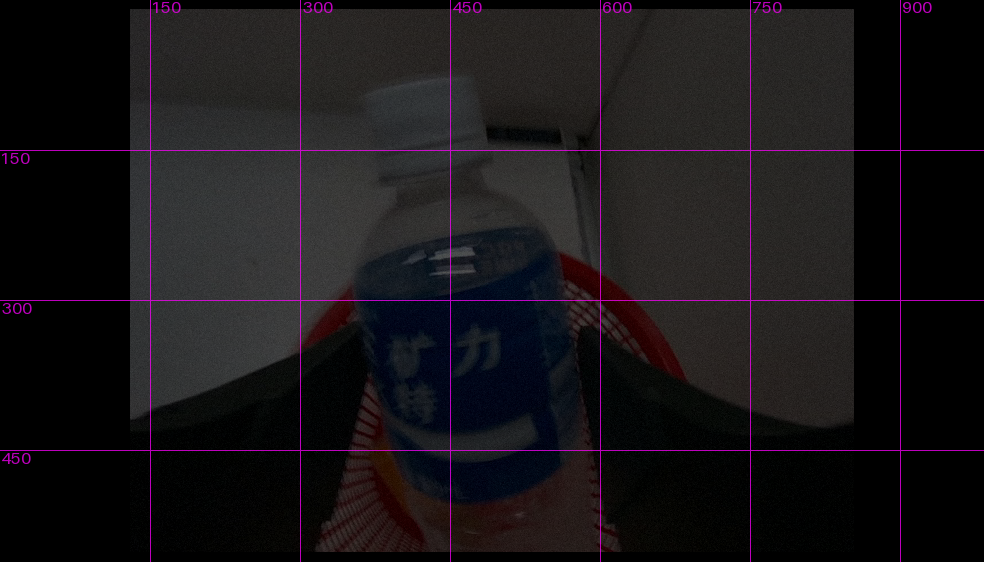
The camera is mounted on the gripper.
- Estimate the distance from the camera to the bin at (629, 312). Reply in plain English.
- The depth is 30.5 cm.
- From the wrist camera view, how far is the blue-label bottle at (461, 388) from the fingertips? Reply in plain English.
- Around 3.5 cm to the blue-label bottle at (461, 388).
